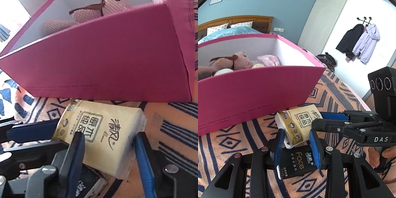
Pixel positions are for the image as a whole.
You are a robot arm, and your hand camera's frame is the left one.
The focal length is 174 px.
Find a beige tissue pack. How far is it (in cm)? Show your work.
Location: (101, 133)
Edge pixels: (87, 165), (108, 104)
Span in pixels = √((108 − 87)² + (165 − 104)²) = 65 px
Actual span ≈ 5.0 cm
Distance = focal length × actual span / span in pixels = 174 × 5.0 / 65 = 13.4 cm
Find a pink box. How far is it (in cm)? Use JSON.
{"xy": [110, 58], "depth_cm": 13.9}
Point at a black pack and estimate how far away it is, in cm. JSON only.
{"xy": [84, 190], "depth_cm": 13.6}
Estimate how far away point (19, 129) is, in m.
0.15
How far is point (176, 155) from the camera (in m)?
0.13
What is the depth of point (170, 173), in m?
0.07
